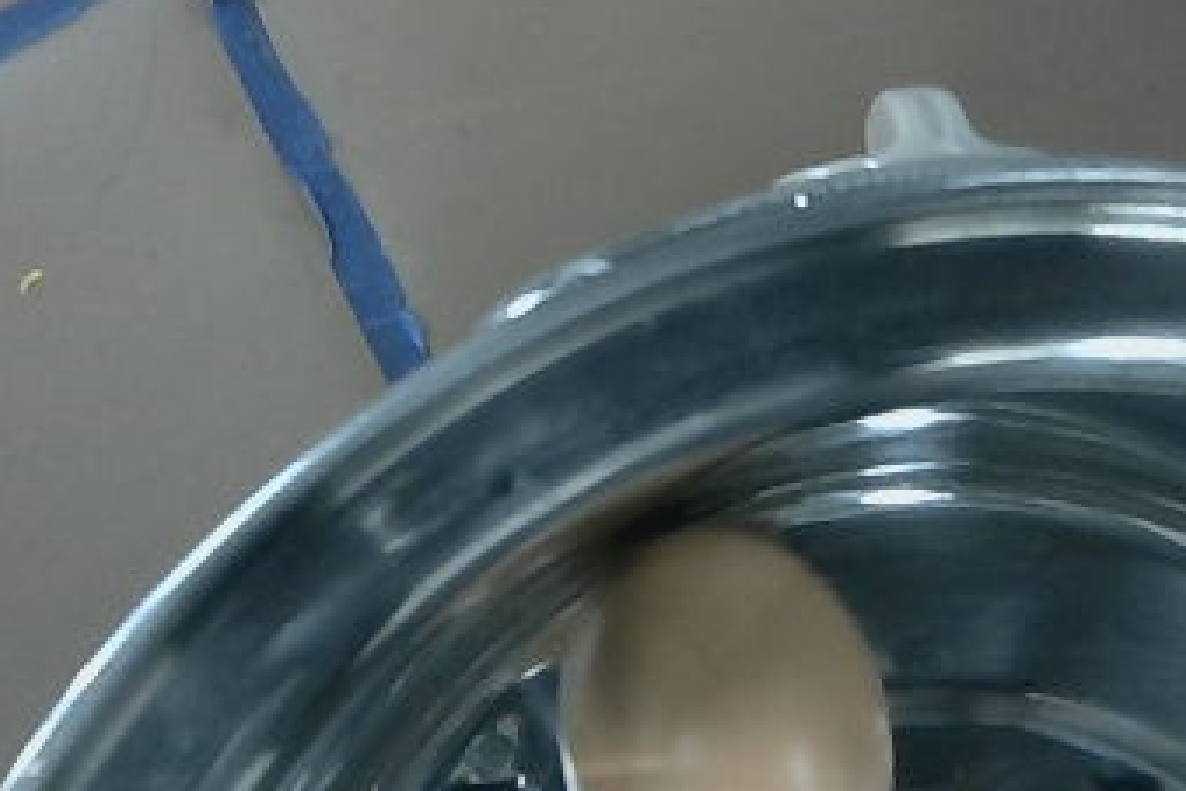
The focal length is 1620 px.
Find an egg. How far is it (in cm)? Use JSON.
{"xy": [725, 743], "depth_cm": 20.5}
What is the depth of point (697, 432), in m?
0.18
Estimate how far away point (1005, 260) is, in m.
0.17
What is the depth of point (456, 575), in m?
0.18
